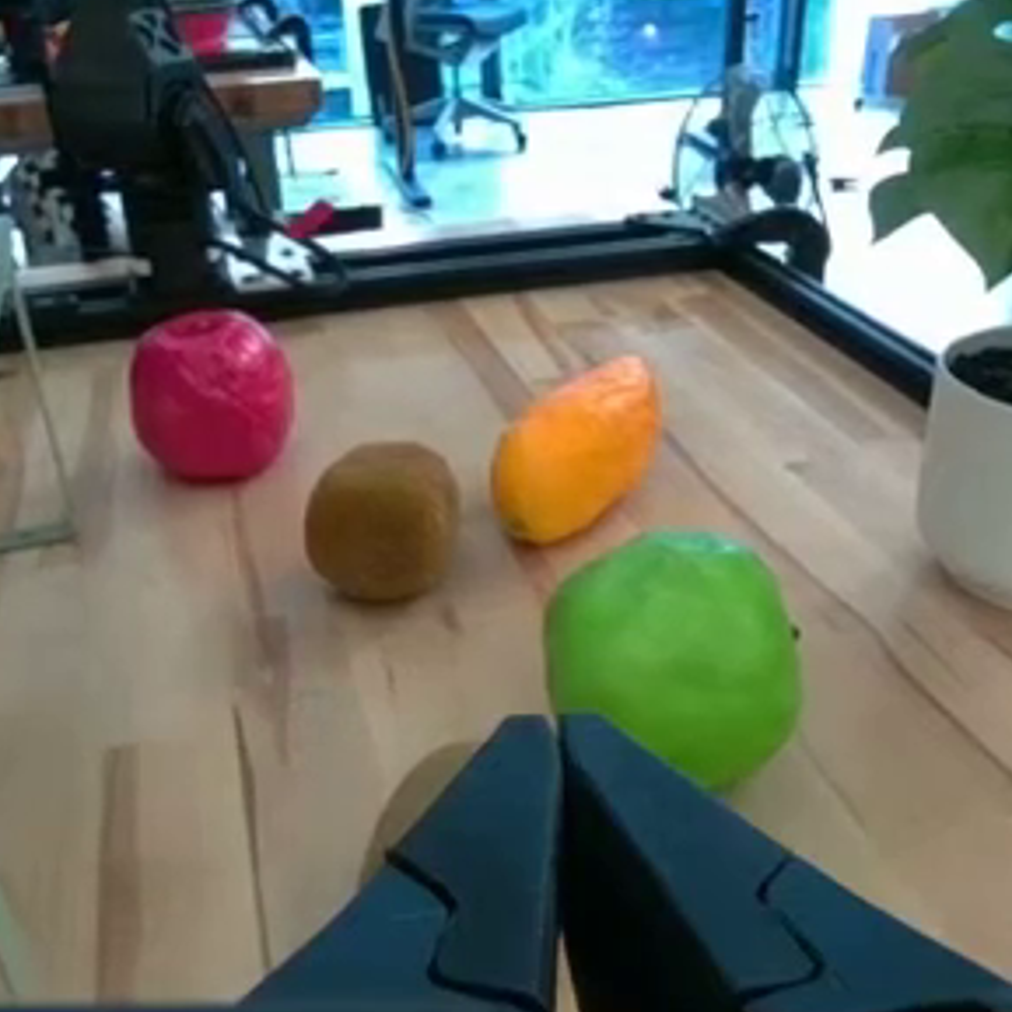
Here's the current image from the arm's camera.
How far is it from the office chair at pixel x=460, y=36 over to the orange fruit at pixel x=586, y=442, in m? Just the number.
4.326

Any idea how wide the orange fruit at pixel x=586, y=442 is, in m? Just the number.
0.055

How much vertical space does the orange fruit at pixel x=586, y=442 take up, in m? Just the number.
0.050

